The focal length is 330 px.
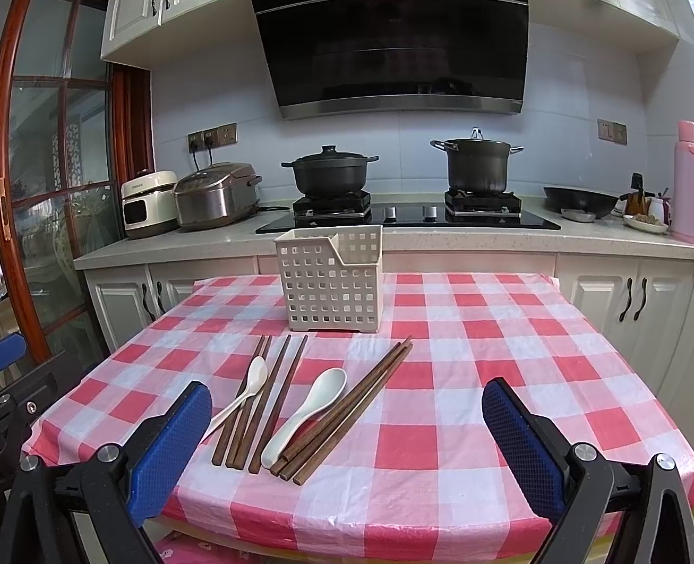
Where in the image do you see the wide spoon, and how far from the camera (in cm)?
(306,415), 30.5 cm

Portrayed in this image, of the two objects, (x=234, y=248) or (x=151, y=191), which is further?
(x=151, y=191)

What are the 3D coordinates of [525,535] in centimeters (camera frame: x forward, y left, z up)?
(17.0, -14.1, -19.7)

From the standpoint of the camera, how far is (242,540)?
22.3 cm

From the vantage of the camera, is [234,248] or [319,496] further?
[234,248]

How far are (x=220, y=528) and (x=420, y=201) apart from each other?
1192 millimetres

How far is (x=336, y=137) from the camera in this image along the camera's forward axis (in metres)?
1.223

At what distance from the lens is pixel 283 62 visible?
0.959 meters

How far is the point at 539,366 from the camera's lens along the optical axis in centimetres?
35.8

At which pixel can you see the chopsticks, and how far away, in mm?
[346, 410], 327 mm

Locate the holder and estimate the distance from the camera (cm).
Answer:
(330, 282), 47.2 cm

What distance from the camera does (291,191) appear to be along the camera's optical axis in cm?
132.8

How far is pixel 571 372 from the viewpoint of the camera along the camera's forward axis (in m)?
0.336

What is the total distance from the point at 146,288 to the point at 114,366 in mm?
550

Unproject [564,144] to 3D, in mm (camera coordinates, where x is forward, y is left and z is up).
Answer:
(1063, -905, 586)

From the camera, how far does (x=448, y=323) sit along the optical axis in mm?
497

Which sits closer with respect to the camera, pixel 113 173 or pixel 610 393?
pixel 610 393

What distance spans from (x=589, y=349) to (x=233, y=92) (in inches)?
59.23

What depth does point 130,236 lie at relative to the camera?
3.568ft

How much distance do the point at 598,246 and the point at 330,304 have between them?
669 millimetres
